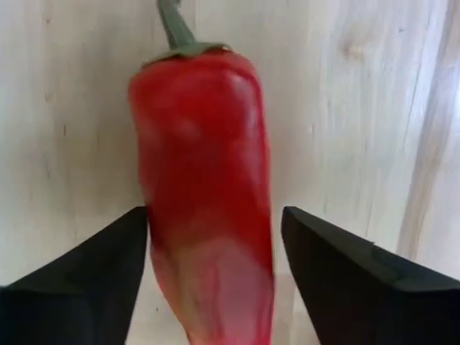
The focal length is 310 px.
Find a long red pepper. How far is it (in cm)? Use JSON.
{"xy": [195, 97], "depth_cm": 7.5}
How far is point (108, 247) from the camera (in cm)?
7.5
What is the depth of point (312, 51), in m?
0.107
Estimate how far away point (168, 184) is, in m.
0.083
